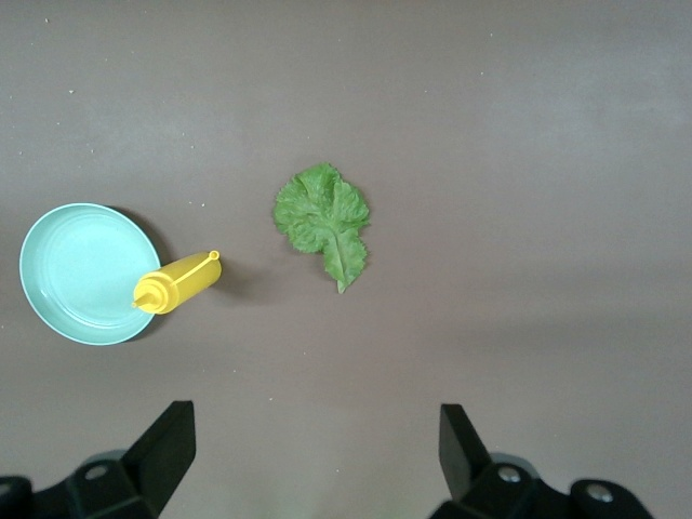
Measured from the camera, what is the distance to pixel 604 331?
1.885ft

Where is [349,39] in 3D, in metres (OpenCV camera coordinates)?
(0.001, -0.278, 0.521)

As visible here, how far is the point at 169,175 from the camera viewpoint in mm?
560

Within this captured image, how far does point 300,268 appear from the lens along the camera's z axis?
57.6 cm

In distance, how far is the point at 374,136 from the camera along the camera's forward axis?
21.29 inches

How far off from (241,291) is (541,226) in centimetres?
41.5

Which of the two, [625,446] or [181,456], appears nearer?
[181,456]

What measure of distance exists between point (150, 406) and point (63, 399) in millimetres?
136

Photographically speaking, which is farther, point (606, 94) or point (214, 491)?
point (214, 491)

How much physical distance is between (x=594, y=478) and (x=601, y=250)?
1.130ft

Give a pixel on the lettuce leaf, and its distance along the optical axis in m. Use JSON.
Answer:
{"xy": [324, 223], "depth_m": 0.548}

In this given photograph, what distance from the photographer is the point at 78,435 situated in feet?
2.094

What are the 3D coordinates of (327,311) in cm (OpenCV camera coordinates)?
(-3.0, 7.1, 58.6)

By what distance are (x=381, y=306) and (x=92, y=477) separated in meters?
0.490

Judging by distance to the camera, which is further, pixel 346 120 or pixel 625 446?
pixel 625 446

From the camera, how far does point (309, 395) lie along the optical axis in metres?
0.610

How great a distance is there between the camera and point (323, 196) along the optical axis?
54.5cm

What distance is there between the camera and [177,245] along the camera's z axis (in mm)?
577
